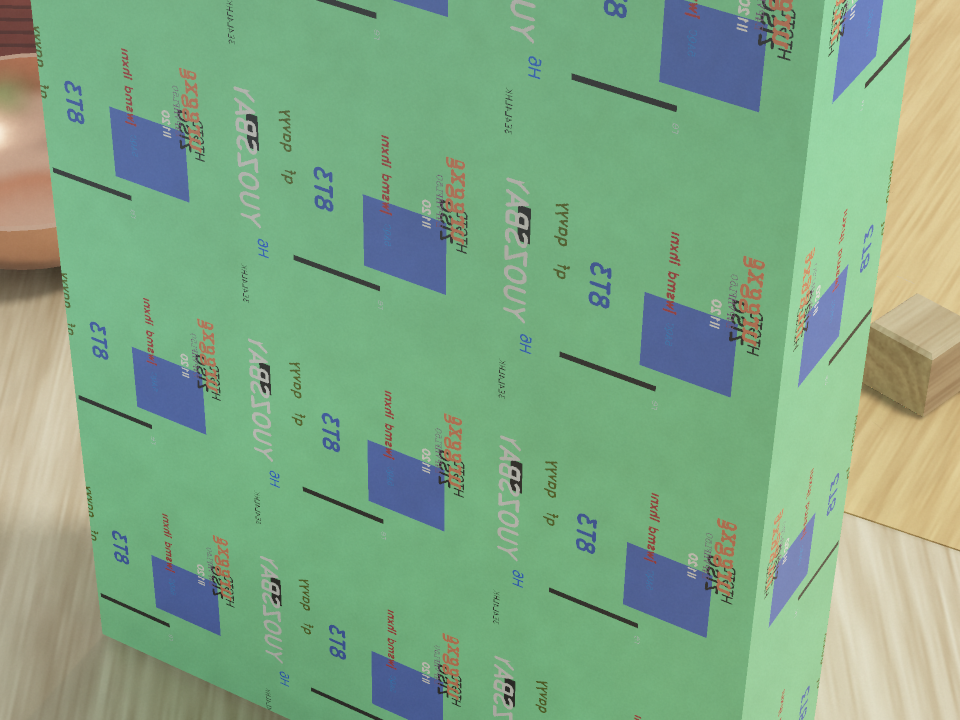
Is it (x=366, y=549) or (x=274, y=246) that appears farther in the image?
(x=366, y=549)

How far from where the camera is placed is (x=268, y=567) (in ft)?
2.180

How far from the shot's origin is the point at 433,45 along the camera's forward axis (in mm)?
532

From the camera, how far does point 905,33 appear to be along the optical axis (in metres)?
0.528

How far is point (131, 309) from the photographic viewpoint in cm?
63.6

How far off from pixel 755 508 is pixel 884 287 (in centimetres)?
33.6

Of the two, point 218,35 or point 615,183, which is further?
point 218,35

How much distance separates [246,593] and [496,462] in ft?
0.381

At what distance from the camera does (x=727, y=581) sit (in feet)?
1.881

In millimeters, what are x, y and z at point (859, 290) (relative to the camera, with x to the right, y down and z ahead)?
(90, -16, 563)

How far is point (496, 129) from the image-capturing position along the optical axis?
535mm

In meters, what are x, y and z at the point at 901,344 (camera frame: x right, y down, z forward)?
(0.143, -0.005, 0.805)

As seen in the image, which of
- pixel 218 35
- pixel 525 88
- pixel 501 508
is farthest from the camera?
pixel 501 508

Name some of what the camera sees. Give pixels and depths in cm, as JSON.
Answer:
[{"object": "cube", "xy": [915, 355], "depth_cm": 80.2}]

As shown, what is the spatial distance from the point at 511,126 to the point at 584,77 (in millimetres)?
25

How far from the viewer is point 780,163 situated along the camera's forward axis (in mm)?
500

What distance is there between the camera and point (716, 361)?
1.765 ft

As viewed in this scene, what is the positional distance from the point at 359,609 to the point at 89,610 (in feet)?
0.392
